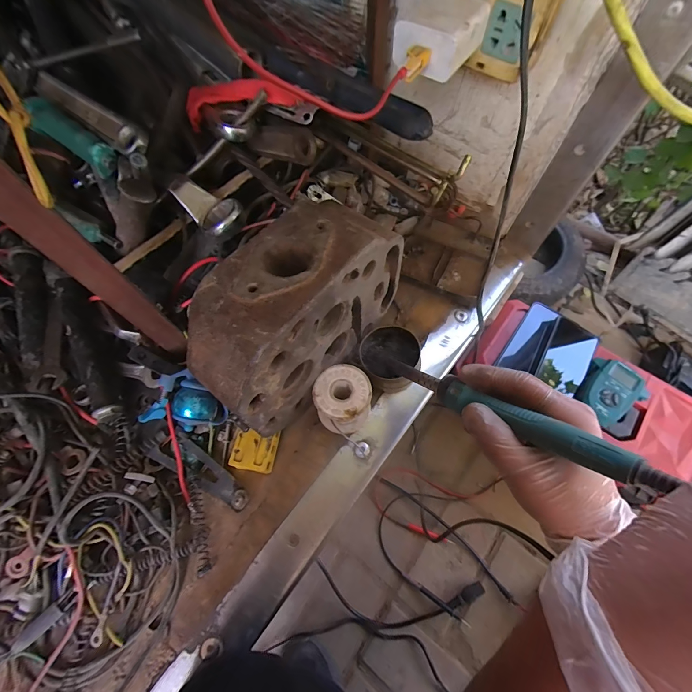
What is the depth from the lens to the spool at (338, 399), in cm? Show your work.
Opposite edges: (344, 363), (344, 435)
Physical size across the line of sight ≈ 7.1 cm
Size in pixels = 435 - 363 = 72 px
Focal length ≈ 330 px
Depth = focal length · physical size / size in pixels = 330 · 7.1 / 72 = 32.5 cm
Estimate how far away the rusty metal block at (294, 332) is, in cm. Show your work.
Opposite edges: (371, 219), (213, 395)
Physical size across the line of sight ≈ 20.9 cm
Size in pixels = √((371 - 213)² + (395 - 219)²) = 237 px
Depth = focal length · physical size / size in pixels = 330 · 20.9 / 237 = 29.1 cm
